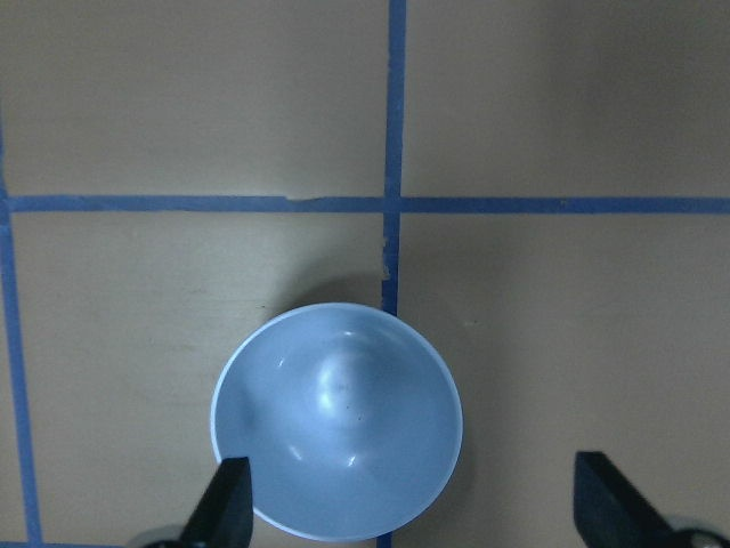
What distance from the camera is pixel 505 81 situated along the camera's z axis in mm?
304

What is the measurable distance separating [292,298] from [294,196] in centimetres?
6.3

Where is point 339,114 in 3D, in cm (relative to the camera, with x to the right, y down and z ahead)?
(-1.7, -9.5, 31.0)

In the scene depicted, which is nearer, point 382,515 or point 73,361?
point 382,515

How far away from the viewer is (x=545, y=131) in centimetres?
30.9

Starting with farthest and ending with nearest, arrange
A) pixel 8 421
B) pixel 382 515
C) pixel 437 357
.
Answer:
1. pixel 8 421
2. pixel 382 515
3. pixel 437 357

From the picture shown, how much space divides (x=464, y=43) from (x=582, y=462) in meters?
0.243

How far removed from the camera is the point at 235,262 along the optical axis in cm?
32.8

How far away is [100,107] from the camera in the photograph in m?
0.313

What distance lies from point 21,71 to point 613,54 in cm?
34.4

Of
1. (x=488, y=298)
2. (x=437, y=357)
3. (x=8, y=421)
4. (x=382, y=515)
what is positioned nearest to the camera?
(x=437, y=357)

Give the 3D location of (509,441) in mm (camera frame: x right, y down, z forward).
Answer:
(92, 107, 344)

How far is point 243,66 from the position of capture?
307mm

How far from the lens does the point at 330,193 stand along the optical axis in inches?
12.54

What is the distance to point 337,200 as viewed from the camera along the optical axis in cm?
31.9

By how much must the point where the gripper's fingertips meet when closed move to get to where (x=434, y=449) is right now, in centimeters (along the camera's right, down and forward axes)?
(2.5, 4.1, 14.2)

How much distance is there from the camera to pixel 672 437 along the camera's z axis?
0.339 meters

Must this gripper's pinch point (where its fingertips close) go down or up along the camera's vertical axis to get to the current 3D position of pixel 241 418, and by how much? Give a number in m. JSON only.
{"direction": "down", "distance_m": 0.026}

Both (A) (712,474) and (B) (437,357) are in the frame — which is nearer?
(B) (437,357)

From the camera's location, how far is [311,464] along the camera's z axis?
0.332 meters

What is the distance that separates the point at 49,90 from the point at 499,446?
1.159 feet

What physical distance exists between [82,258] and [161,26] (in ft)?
0.483

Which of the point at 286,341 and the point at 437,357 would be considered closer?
the point at 437,357

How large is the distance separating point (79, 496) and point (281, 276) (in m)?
0.209

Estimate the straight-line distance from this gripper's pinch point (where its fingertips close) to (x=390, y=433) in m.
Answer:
0.177

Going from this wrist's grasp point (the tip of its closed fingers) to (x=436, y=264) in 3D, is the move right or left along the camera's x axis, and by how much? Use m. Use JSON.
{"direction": "right", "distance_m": 0.029}

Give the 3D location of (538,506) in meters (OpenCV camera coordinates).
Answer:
(0.113, 0.153, 0.351)
